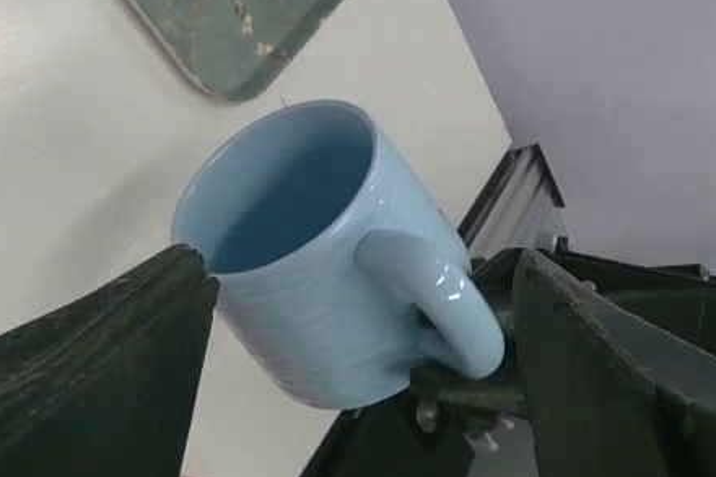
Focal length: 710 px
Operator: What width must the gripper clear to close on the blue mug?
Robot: 8.4 cm
